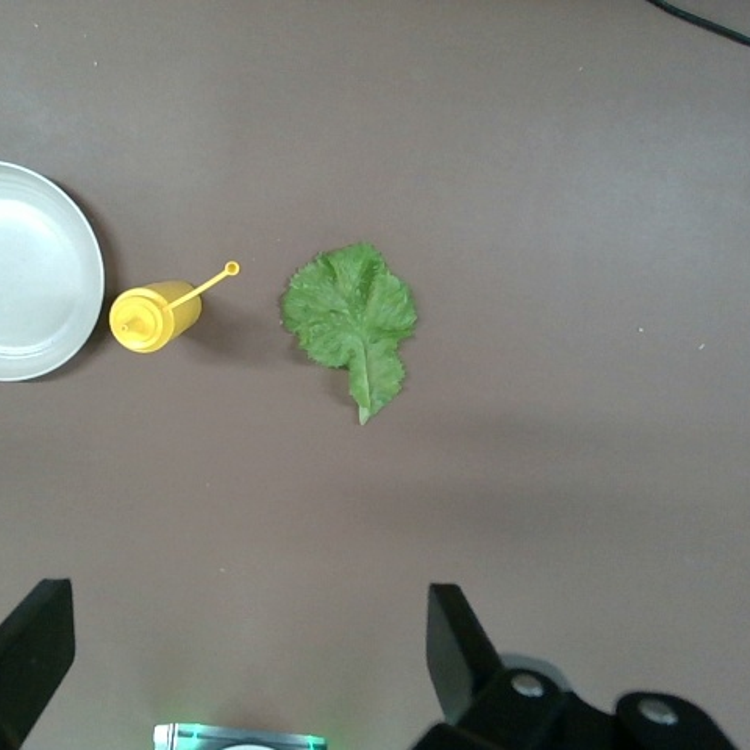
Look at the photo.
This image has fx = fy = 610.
If a cursor that belongs on the green lettuce leaf sat on the yellow squeeze bottle seen at <152, 313> instead, which way would it be off, right or left?
=> Left.
Shifting my gaze from the yellow squeeze bottle seen at <152, 313> to the green lettuce leaf in this shot, do my eyes move right or left?
=> Right.
